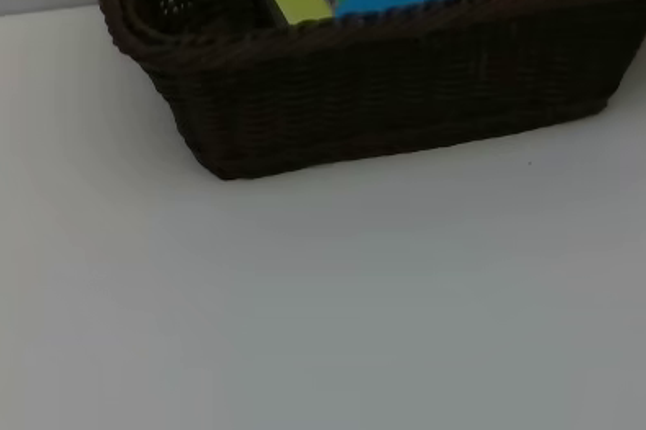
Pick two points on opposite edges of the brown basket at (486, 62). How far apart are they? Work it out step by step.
Actual size ≈ 24.9 cm
Opposite edges: (141, 63), (628, 63)
Size in the image = 628 - 141 = 487 px
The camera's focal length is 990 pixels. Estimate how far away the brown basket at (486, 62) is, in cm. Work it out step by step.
Depth = focal length * actual size / size in the image = 990 * 24.9 / 487 = 50.6 cm
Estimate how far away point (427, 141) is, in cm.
53.5
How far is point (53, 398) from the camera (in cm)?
44.1
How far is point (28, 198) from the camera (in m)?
0.515
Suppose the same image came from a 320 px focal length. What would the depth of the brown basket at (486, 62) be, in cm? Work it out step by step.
Depth = focal length * actual size / size in the image = 320 * 24.9 / 487 = 16.4 cm
